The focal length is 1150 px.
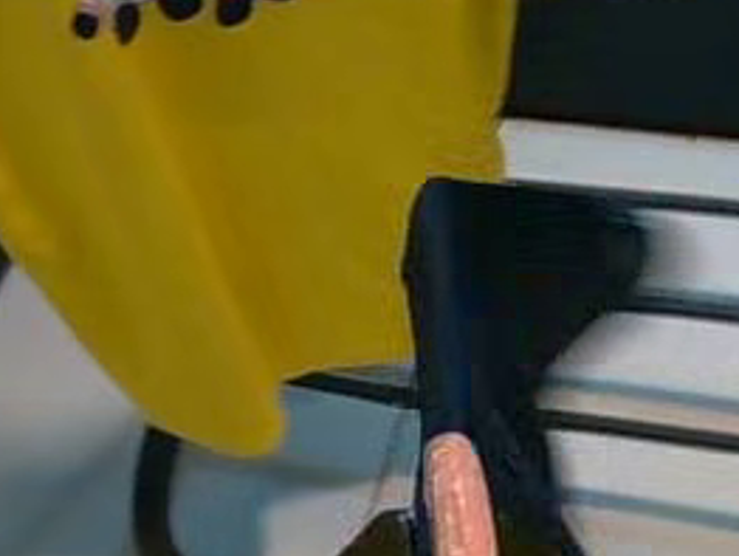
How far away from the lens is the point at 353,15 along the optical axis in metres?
0.55

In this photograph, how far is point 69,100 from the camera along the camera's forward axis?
20.59 inches

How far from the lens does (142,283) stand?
612mm

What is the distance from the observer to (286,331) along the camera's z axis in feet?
2.33

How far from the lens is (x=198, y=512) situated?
3.023ft

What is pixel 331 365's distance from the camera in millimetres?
750

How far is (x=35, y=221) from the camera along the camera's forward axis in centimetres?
57.8

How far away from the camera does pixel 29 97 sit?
1.717 feet

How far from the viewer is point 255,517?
2.984 ft
